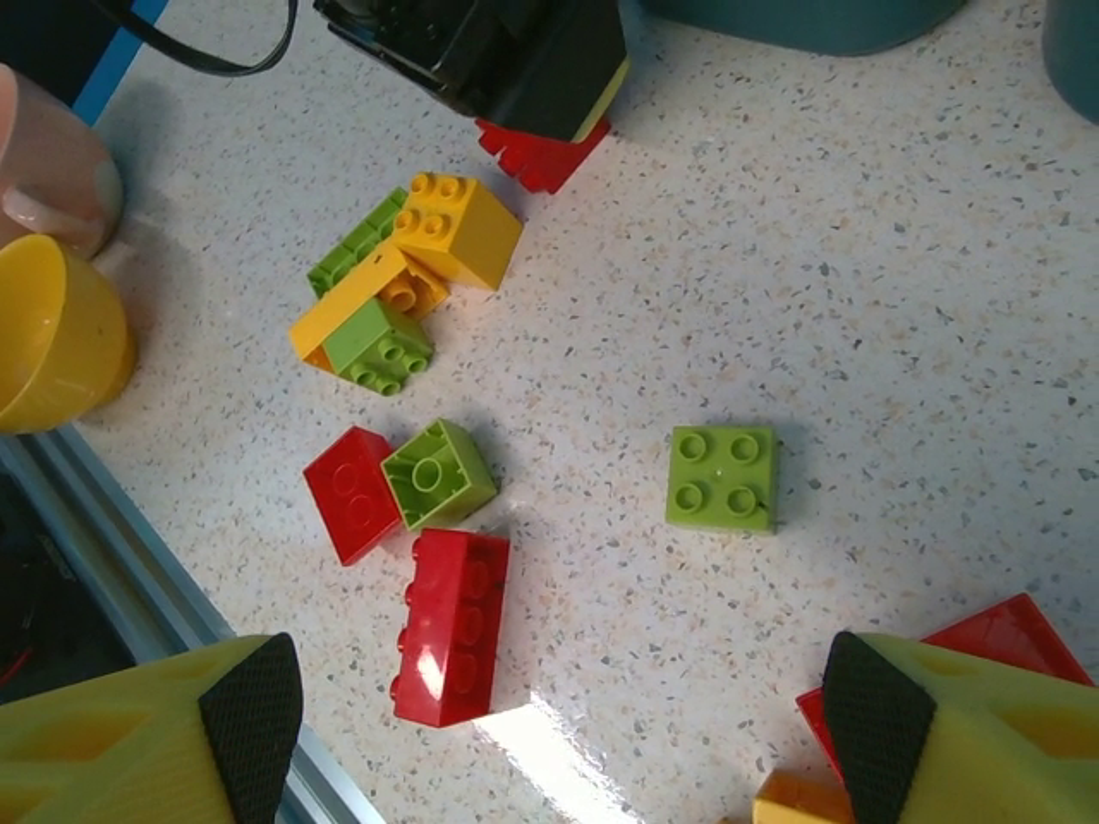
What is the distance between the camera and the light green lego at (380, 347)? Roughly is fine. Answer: It's roughly 27 cm from the lens.
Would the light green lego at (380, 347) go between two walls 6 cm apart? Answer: Yes.
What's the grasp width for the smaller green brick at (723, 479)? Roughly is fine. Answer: 3 cm, roughly.
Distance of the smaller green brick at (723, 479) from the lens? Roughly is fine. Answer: The depth is 21 cm.
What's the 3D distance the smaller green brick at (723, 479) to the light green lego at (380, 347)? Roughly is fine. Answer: Somewhere around 15 cm.
